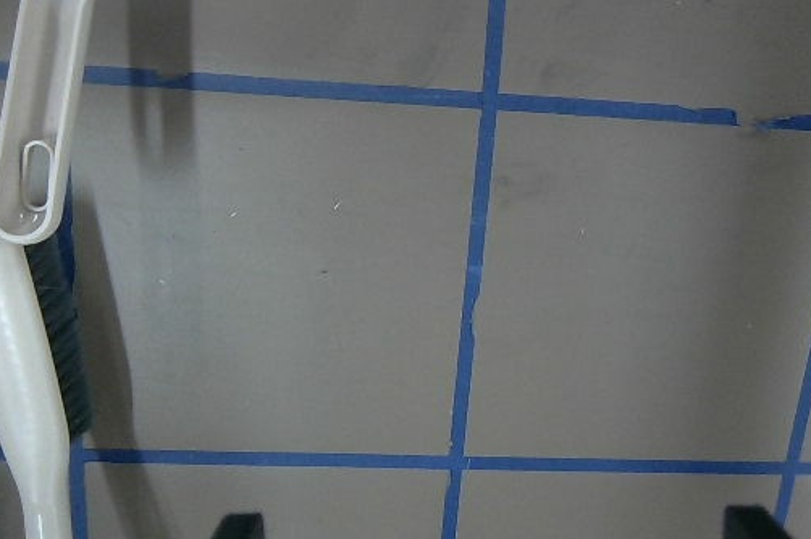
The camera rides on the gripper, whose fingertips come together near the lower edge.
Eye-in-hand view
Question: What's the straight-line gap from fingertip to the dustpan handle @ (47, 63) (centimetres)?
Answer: 31.1 cm

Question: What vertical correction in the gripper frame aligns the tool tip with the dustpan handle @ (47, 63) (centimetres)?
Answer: up by 13.1 cm

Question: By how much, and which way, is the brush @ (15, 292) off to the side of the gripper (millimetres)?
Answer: left by 232 mm

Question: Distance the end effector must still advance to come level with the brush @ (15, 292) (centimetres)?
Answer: 23.2 cm

